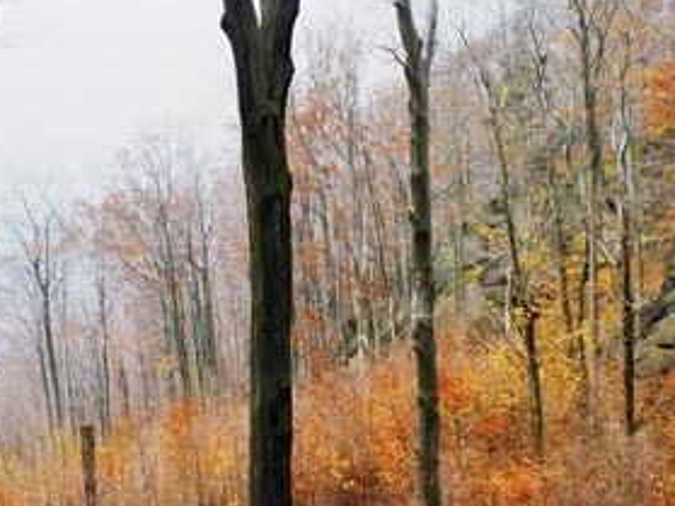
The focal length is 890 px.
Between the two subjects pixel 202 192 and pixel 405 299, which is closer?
pixel 405 299

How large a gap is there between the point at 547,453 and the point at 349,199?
54.9 ft

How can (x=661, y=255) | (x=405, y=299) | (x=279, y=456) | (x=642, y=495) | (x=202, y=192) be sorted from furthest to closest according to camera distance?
1. (x=202, y=192)
2. (x=405, y=299)
3. (x=661, y=255)
4. (x=642, y=495)
5. (x=279, y=456)

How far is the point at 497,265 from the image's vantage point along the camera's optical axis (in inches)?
1281

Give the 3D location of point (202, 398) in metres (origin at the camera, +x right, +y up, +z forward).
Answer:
(-4.67, -5.19, 31.63)

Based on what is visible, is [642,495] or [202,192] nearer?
[642,495]

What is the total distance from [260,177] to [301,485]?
13.8 metres

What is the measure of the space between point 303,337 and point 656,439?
18954 millimetres

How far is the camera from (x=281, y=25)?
753 cm

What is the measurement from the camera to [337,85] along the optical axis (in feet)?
102

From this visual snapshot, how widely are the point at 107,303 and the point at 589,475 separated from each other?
3362cm

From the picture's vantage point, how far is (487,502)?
1598cm

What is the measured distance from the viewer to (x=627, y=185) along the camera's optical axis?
2057 cm

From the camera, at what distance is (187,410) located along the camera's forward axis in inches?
1169

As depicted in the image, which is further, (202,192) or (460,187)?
(202,192)

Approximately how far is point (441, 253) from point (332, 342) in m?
6.31

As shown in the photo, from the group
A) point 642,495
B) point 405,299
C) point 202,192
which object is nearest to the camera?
point 642,495

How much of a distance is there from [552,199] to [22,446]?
23151 millimetres

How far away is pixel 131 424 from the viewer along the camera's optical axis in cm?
3495

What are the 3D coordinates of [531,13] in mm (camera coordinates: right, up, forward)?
(5236, 6308, 24115)

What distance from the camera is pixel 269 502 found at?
725cm

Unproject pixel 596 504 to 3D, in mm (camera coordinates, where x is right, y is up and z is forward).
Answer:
(4227, -4102, 13748)

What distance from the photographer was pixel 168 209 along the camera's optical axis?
126ft
